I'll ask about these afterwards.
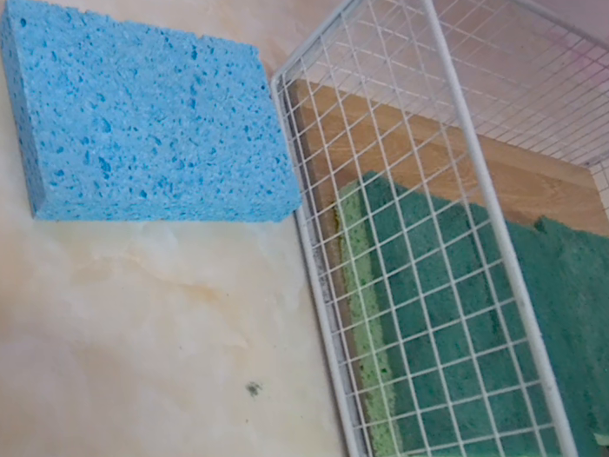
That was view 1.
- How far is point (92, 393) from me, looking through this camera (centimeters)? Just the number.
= 18.0
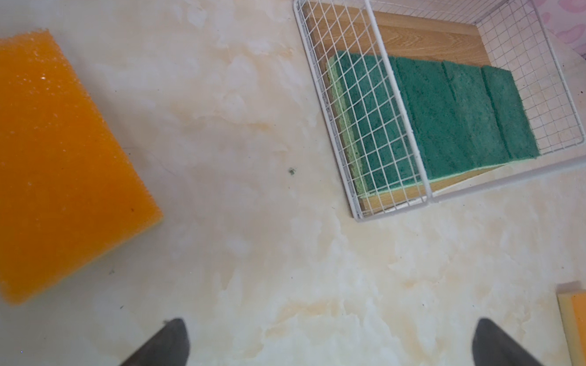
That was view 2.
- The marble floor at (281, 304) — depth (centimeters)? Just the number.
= 21.3
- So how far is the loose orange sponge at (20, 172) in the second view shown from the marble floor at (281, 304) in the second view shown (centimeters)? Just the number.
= 15.9
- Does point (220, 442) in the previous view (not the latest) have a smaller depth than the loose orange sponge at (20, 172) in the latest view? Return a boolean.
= false
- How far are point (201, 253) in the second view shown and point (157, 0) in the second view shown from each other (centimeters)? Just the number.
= 17.3
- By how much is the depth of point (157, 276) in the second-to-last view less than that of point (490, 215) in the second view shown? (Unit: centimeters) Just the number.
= 11.1
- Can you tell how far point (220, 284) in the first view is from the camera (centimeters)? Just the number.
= 23.9
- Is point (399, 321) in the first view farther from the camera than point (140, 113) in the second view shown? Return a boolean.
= true
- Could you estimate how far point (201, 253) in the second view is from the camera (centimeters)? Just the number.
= 20.0
